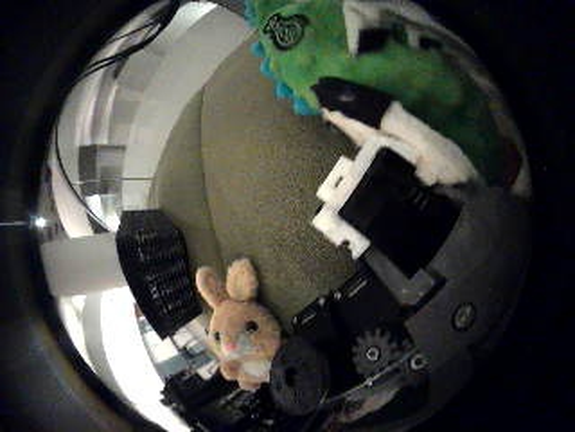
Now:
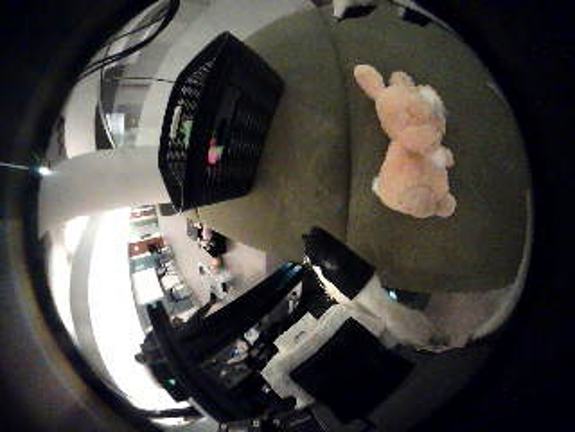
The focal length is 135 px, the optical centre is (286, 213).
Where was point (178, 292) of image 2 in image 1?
[193, 348]
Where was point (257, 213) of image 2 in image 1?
hidden
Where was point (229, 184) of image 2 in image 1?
[184, 319]
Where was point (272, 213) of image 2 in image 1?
hidden
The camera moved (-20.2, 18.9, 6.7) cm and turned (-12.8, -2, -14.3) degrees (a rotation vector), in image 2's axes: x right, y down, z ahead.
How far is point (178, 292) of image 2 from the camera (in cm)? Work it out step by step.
In image 1: (193, 348)
Lens distortion: too large to triangulate
Depth by eye ~ 369.9 cm
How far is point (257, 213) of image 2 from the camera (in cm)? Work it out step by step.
In image 1: hidden, so can't triangulate
Depth by eye ~ 28.6 cm
